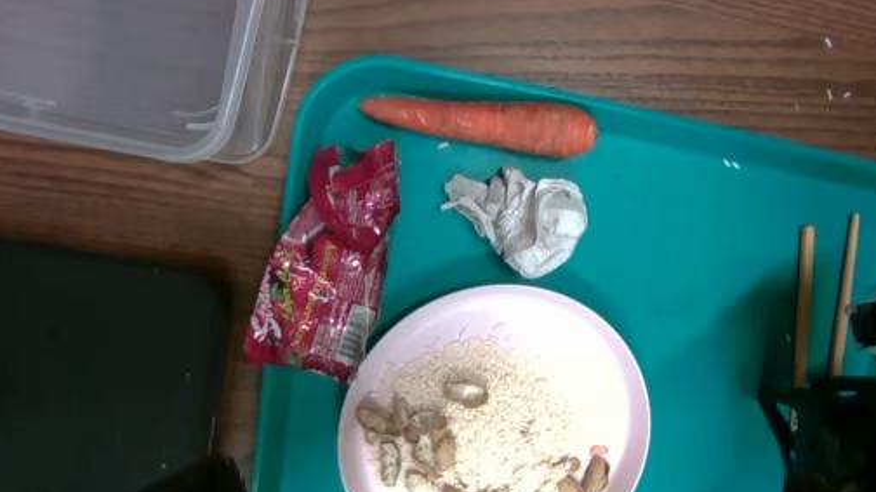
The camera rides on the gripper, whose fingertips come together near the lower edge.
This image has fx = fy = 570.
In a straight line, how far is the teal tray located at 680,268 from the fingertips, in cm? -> 29.0 centimetres
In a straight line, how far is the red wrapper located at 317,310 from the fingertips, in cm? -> 23.2 centimetres
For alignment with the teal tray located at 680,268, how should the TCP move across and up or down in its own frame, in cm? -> right: 10.6 centimetres, down: 7.7 centimetres
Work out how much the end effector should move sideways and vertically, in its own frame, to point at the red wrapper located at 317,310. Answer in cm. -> left: 10.5 centimetres, down: 7.2 centimetres
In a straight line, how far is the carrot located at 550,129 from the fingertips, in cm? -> 24.2 centimetres
